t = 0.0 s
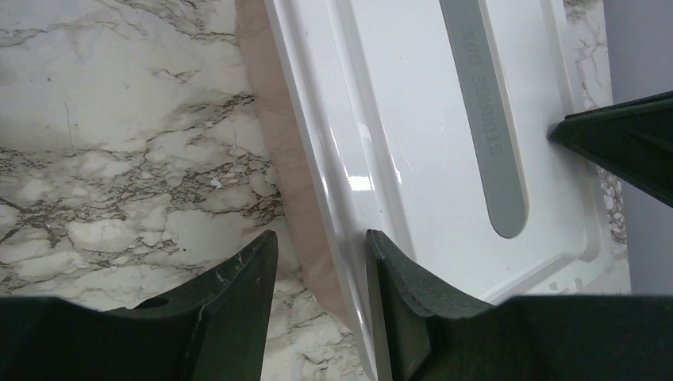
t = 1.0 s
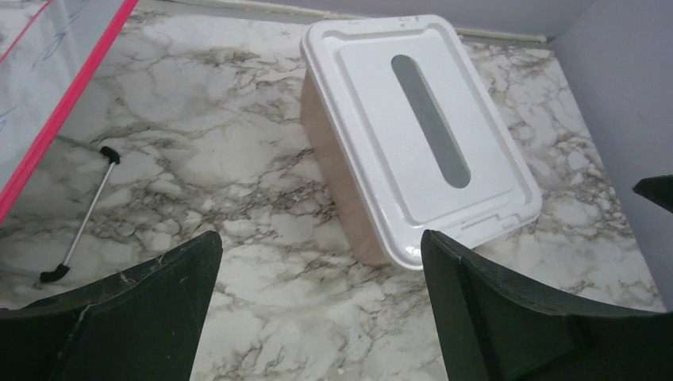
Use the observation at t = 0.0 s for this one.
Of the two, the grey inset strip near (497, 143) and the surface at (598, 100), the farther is the surface at (598, 100).
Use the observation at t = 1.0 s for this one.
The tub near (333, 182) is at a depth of 45 cm.
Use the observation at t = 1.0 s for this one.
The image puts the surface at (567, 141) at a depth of 68 cm.
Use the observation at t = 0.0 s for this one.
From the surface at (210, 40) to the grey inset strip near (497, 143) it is 23 cm.
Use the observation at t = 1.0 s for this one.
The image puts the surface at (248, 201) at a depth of 44 cm.
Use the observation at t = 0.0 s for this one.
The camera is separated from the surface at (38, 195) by 22 cm.
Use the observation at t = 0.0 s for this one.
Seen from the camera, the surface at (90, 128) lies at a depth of 24 cm.
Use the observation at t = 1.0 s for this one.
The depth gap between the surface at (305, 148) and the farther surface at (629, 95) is 18 cm.
